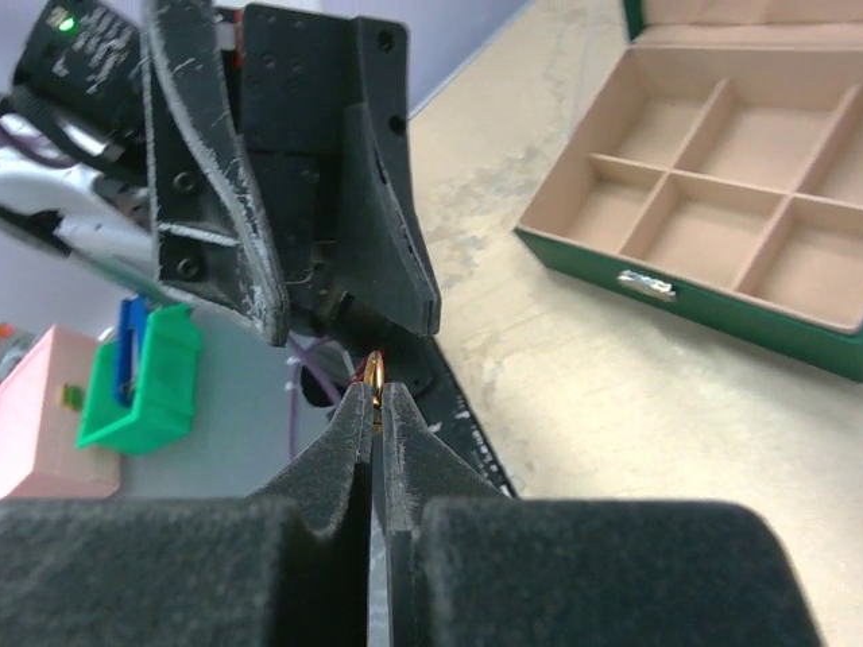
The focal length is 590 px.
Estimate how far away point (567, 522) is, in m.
0.033
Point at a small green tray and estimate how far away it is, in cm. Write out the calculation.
Position in the image: (132, 430)
Edges: (132, 454), (149, 316)
Span in the image = sqrt((149 - 132)**2 + (454 - 316)**2) = 139 px
True span ~ 17.0 cm
Distance from the camera = focal length * true span / span in the image = 590 * 17.0 / 139 = 72.2 cm
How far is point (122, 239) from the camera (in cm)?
50.1
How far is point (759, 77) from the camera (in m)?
0.390
